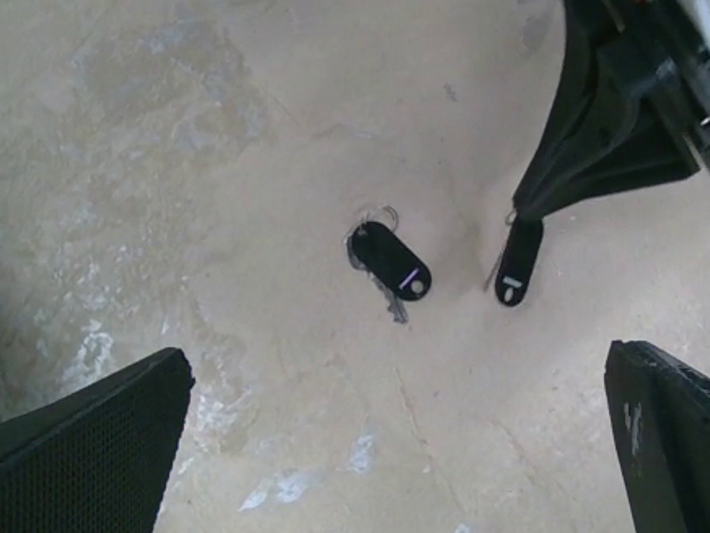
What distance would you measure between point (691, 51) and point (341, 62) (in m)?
0.207

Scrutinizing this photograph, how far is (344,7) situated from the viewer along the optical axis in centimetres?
37.3

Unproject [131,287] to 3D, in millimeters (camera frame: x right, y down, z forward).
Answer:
(-105, 10, 351)

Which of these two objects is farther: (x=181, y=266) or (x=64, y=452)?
(x=181, y=266)

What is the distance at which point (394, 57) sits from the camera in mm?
373

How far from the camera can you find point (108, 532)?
0.112 meters

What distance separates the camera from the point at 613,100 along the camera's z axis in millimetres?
227

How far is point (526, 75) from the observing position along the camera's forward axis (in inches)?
14.92

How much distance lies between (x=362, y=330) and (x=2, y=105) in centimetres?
20.4

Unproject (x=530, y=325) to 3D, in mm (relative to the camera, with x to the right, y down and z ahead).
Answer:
(94, 31, 367)

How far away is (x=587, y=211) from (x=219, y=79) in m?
0.208

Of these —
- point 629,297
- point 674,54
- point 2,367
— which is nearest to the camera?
point 674,54

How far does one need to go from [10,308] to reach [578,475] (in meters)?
0.292

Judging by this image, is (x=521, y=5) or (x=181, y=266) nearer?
(x=181, y=266)

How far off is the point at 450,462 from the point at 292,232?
14.2 centimetres

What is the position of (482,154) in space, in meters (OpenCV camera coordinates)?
(0.070, -0.061, 0.373)

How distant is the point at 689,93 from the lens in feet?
0.711

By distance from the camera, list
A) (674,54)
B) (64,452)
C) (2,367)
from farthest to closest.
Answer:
(2,367) → (674,54) → (64,452)

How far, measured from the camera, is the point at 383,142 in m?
0.369

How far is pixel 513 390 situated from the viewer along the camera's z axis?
36.4 cm

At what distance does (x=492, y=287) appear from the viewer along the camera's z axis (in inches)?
14.44

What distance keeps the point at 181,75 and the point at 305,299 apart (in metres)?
0.129

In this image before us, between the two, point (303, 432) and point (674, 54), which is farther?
point (303, 432)
